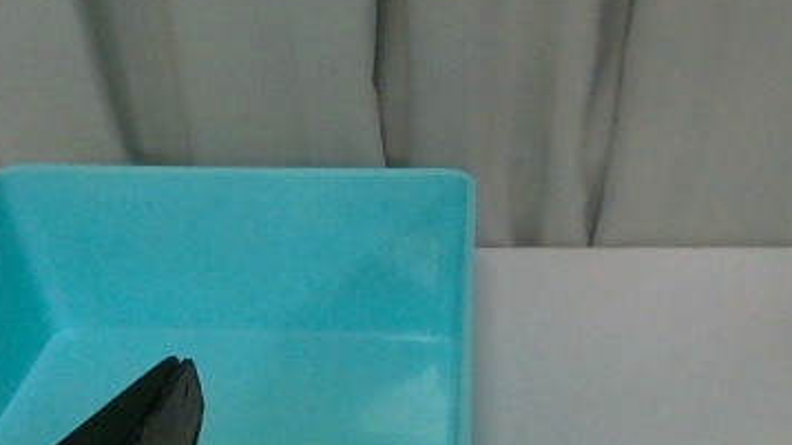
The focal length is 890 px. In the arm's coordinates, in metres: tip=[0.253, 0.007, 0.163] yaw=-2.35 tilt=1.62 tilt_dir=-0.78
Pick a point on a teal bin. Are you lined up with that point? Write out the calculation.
Teal bin: pixel (313, 288)
Where the gripper would land, going straight down: below the picture
Gap right in the picture ≈ -0.083 m
Gap up in the picture ≈ 0.306 m
Picture right, in the arm's axes = (cos(yaw), sin(yaw)) = (cos(-2.35), sin(-2.35)) = (-0.703, -0.711)
Picture up, in the arm's axes = (-sin(yaw), cos(yaw)) = (0.711, -0.703)
Move = gap right · picture right + gap up · picture up = -0.083 · (-0.703, -0.711) + 0.306 · (0.711, -0.703) = (0.276, -0.156) m
Target = tip + move = (0.253, 0.007) + (0.276, -0.156) = (0.529, -0.149) m
Distance to move = √(0.276² + (-0.156)²) = 0.317 m
Lined up (within 0.02 m)? 0.317 ≥ 0.02, so no
